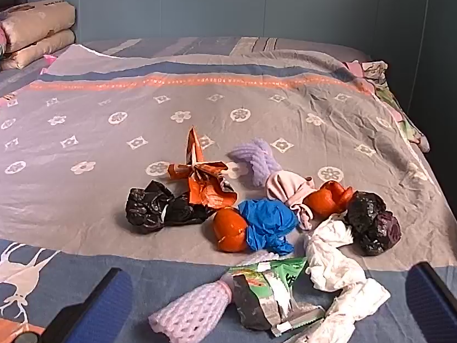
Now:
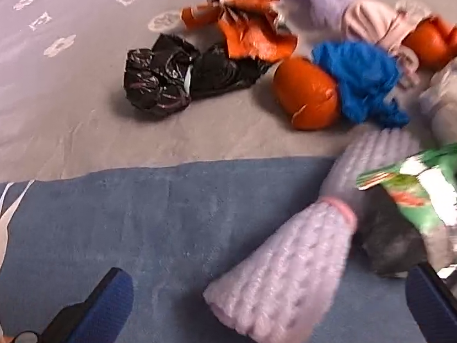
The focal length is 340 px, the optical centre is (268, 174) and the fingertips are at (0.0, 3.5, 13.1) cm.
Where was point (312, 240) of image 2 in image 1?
[204, 297]
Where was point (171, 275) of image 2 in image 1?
[134, 313]
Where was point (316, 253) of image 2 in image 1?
[207, 305]
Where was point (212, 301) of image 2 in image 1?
[152, 320]
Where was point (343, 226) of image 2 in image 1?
[223, 294]
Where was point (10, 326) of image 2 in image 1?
[35, 320]
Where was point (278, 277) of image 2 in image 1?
[186, 311]
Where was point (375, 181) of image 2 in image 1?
[240, 272]
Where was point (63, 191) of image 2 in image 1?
[78, 261]
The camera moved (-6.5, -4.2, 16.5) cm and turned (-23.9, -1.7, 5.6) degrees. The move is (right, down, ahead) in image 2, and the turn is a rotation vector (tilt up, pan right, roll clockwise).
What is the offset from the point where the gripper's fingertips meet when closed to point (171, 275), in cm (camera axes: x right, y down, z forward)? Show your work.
In image 1: (134, 313)
Lens distortion: too large to triangulate
Estimated depth: about 18.3 cm
Right of the camera: about -5.5 cm
Down from the camera: about 5.8 cm
Offset = (right, down, depth) - fingertips = (-5.5, 5.8, 18.3) - (0.0, 3.5, 13.1) = (-5.5, 2.3, 5.2) cm
Is that point where the fingertips would close? no
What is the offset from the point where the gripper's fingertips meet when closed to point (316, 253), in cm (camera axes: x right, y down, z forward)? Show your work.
In image 1: (207, 305)
Lens distortion: too large to triangulate
Estimated depth: about 14.9 cm
Right of the camera: about 2.2 cm
Down from the camera: about 3.6 cm
Offset = (right, down, depth) - fingertips = (2.2, 3.6, 14.9) - (0.0, 3.5, 13.1) = (2.2, 0.1, 1.8) cm
Is that point where the fingertips would close? no
